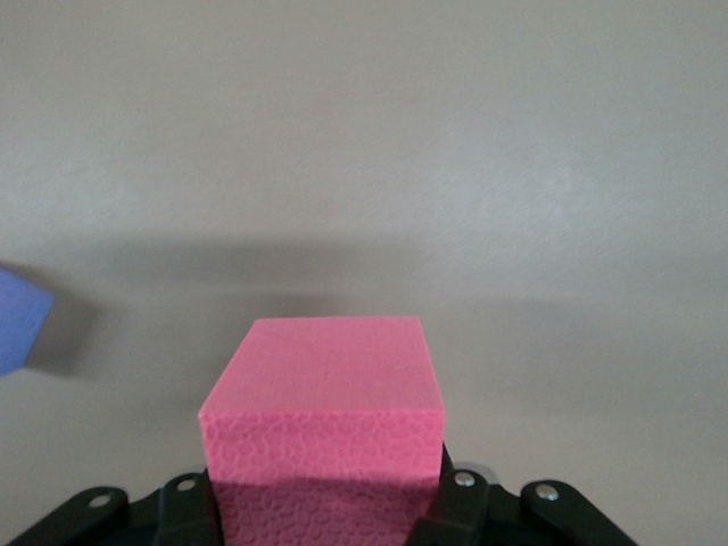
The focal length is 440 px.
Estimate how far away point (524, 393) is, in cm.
30.3
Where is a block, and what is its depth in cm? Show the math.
Location: (322, 418)
Edge pixels: (201, 431), (443, 431)
Span in the image = 443 - 201 = 242 px
Actual span ≈ 5.9 cm
Distance = focal length × actual span / span in the image = 440 × 5.9 / 242 = 10.7 cm
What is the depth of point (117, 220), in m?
0.298
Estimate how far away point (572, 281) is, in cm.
29.4
